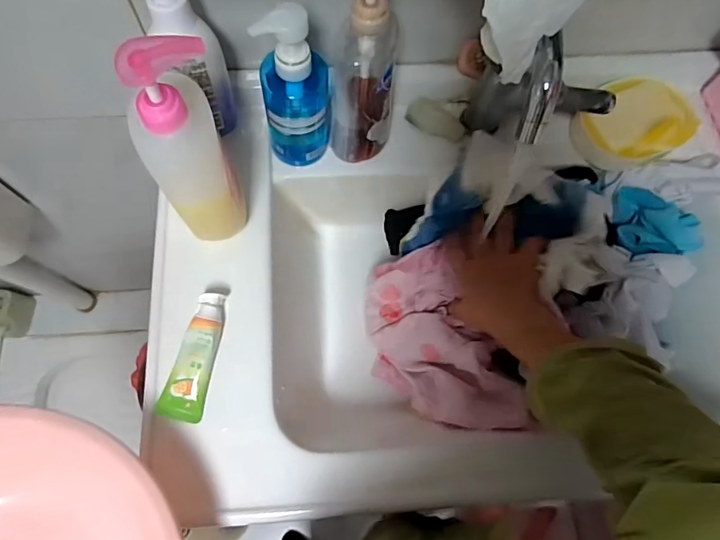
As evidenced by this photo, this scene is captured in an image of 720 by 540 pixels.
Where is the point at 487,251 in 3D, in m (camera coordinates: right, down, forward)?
(0.144, -0.021, 0.546)

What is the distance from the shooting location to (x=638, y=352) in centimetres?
42.3

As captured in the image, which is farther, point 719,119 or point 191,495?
point 719,119

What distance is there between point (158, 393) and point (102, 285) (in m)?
1.05

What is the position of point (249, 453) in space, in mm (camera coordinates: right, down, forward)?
(-110, 182, 466)

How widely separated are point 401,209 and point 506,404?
0.942 feet

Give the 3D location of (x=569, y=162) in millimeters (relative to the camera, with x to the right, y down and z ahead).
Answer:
(259, -133, 599)

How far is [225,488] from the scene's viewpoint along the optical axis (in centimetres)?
44.9

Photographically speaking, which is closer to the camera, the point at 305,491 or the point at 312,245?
the point at 305,491

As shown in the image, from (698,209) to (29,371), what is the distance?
155.2cm

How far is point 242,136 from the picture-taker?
569 millimetres

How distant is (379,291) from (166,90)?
1.171 ft

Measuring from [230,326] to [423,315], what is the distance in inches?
9.30

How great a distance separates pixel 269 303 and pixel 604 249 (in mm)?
368

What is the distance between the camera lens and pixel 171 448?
44.9 centimetres

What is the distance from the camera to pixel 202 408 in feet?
1.53

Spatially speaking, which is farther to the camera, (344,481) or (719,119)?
(719,119)

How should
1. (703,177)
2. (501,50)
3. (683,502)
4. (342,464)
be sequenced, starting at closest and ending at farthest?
(683,502) < (501,50) < (342,464) < (703,177)

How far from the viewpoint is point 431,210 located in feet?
1.92

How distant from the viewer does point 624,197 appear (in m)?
0.62

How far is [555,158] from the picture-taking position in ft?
1.98

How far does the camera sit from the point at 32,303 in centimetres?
132.1

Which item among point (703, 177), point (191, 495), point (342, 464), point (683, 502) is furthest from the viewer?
point (703, 177)
